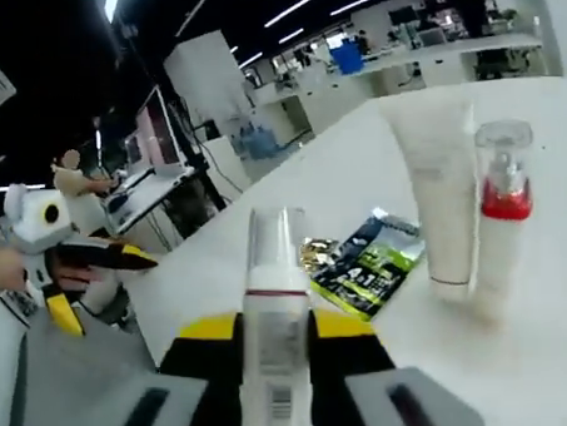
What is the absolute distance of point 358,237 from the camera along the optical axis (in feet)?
1.159

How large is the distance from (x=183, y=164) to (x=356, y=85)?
7.849 ft

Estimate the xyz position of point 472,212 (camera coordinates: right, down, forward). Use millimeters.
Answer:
(132, 2, 149)

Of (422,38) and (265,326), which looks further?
(422,38)

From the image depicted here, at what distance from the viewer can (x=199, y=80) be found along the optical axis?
13.174 ft

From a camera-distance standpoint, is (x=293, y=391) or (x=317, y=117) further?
(x=317, y=117)

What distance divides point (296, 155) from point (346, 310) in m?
0.615

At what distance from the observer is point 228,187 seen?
223.3cm

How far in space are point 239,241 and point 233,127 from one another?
4205mm

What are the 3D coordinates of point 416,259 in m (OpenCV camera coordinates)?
(0.153, 0.056, 0.273)

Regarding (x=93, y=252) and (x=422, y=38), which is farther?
(x=422, y=38)

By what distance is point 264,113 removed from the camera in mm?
3622

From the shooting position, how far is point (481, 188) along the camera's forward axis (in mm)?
137

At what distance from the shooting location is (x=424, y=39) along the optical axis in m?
2.445

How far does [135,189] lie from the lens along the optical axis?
88.3 cm

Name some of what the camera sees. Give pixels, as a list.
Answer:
- clear-capped bottle (275, 322)

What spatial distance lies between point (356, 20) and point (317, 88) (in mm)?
3319

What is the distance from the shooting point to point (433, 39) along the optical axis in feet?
7.865
